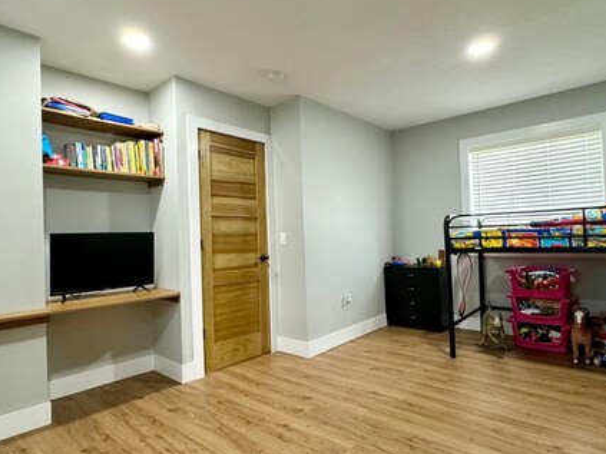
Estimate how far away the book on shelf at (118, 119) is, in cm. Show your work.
Endpoints: (97, 114), (135, 122)
True size ≈ 30.7 cm
Size in pixels = √((135 - 97)² + (122 - 114)²) = 39 px
Focal length ≈ 360 px
Distance = focal length × true size / size in pixels = 360 × 30.7 / 39 = 283.4 cm
